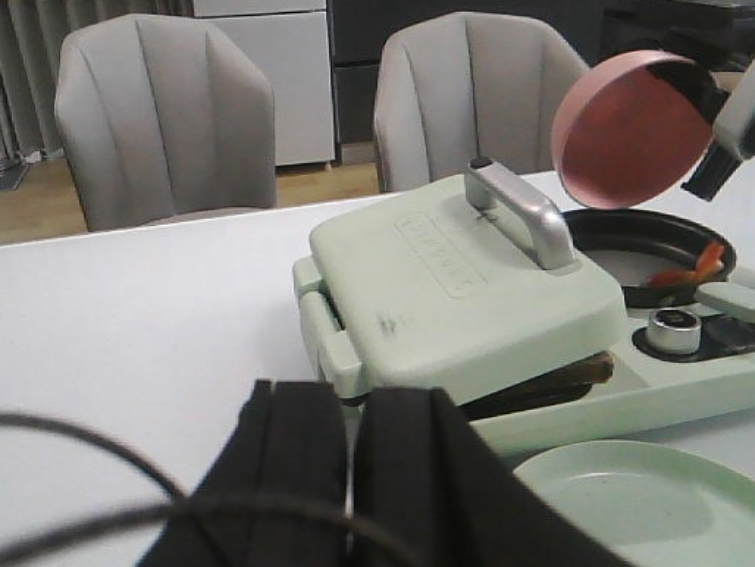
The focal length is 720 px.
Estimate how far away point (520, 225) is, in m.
0.523
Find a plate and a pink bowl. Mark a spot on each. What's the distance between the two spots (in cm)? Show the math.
Plate: pixel (676, 513), depth: about 43.2 cm
Pink bowl: pixel (627, 135), depth: about 58.9 cm
Gap across the image: about 25.4 cm
Depth gap = 58.9 - 43.2 = 15.7 cm
Distance = sqrt(gap across the image^2 + depth gap^2) = sqrt(25.4^2 + 15.7^2) = 29.9 cm
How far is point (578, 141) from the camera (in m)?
0.591
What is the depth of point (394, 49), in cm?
139.9
